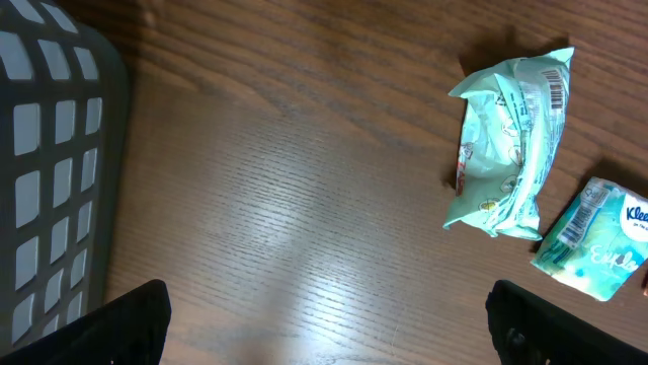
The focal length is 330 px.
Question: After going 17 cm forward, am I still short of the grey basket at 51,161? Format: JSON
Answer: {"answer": false}

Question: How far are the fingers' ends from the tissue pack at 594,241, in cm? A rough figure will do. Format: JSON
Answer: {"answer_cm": 21}

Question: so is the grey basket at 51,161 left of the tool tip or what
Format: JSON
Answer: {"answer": true}

